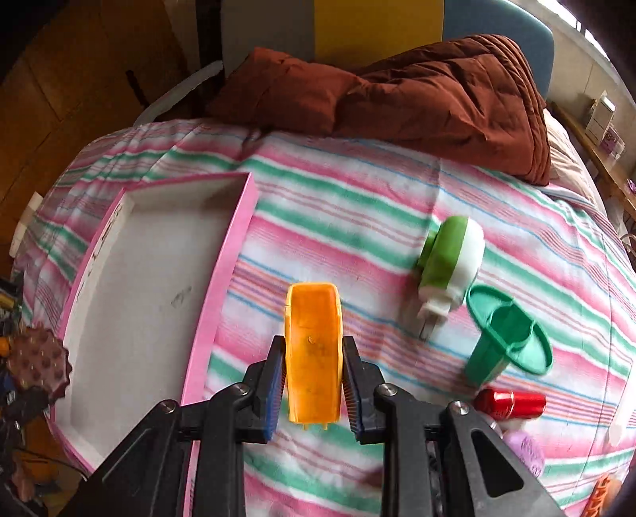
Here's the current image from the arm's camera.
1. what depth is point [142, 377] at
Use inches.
About 6.0 inches
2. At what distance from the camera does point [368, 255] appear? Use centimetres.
About 18.8 centimetres
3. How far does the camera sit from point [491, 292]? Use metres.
About 0.129 metres
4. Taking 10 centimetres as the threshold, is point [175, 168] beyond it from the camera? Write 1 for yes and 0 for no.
1
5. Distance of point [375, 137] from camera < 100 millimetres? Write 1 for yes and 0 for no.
0
